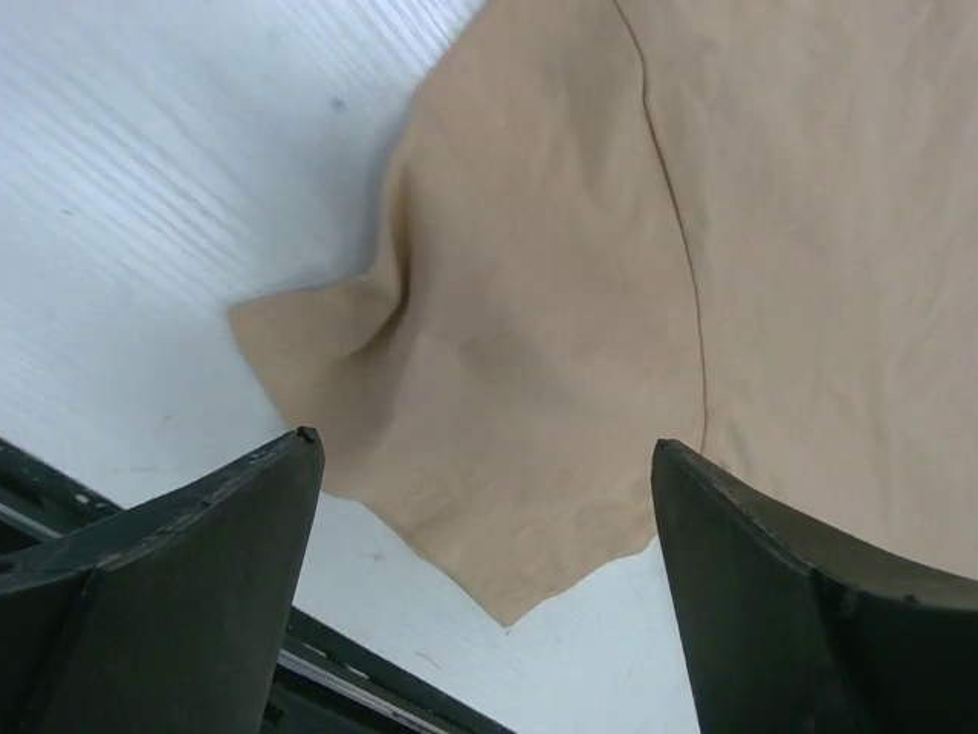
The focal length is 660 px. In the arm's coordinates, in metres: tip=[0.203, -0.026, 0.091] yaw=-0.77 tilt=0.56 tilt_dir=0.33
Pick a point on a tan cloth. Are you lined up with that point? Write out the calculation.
Tan cloth: pixel (848, 176)
Spot straight below the gripper: (424, 330)
Error right in the image ≈ 0.161 m
Error up in the image ≈ 0.048 m
Image right, in the arm's axes = (cos(yaw), sin(yaw)) = (cos(-0.77), sin(-0.77)) = (0.718, -0.696)
Image up, in the arm's axes = (-sin(yaw), cos(yaw)) = (0.696, 0.718)
Move = error right · image right + error up · image up = 0.161 · (0.718, -0.696) + 0.048 · (0.696, 0.718) = (0.149, -0.078) m
Goal = tip + move = (0.203, -0.026) + (0.149, -0.078) = (0.352, -0.104) m
Length of the move = √(0.149² + (-0.078)²) = 0.168 m
Lined up (within 0.02 m)? 0.168 ≥ 0.02, so no
